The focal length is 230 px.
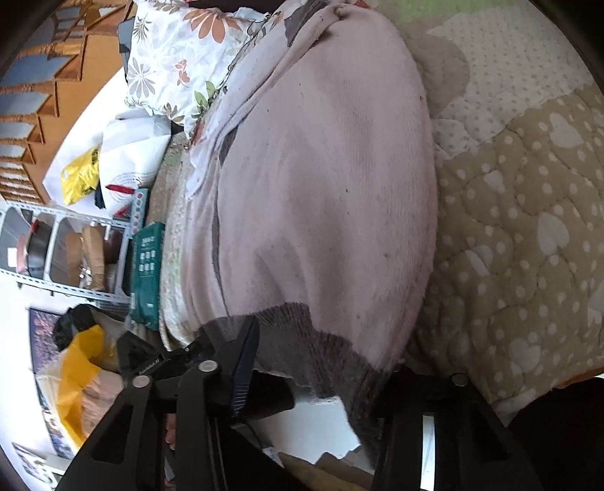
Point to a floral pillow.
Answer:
(181, 56)

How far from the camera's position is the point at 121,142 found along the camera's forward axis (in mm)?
644

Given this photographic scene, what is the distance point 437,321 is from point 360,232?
4.4cm

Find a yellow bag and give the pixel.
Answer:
(78,378)

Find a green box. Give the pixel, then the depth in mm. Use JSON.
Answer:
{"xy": [149, 272], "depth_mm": 600}

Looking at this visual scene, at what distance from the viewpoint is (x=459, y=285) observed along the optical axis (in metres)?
0.065

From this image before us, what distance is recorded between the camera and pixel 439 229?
2.74 inches

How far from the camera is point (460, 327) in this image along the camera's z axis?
0.063 metres

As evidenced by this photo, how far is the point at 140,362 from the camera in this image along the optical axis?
237 mm

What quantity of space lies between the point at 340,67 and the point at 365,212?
0.088 metres

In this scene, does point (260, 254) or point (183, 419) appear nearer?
point (183, 419)

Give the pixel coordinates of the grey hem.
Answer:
(302, 340)

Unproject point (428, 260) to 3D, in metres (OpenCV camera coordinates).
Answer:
(0.041, 0.004, 0.067)

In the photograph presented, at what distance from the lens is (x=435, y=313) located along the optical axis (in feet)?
0.236

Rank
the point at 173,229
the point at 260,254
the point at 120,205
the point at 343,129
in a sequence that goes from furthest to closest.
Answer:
the point at 120,205
the point at 173,229
the point at 260,254
the point at 343,129

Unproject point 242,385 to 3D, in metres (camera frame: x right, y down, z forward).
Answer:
(-0.021, 0.048, 0.068)

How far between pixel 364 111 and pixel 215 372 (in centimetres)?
11.7

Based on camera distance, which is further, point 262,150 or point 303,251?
point 262,150

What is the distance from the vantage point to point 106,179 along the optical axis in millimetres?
652

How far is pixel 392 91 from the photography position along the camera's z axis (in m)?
0.074
